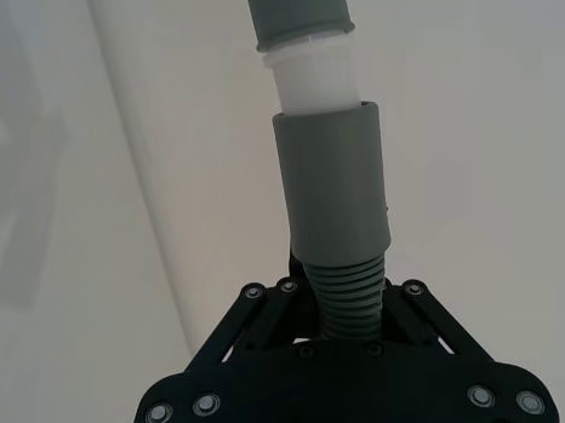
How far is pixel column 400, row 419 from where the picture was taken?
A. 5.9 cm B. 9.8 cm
B
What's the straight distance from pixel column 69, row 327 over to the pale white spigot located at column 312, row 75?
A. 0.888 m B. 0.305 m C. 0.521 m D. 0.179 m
D
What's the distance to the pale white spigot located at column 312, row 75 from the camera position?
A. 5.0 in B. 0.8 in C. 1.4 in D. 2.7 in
A
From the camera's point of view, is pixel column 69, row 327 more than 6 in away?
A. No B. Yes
B
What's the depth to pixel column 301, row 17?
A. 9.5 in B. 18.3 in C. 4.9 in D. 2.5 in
C
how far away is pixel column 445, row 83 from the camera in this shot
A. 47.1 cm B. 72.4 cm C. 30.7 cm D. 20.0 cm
C
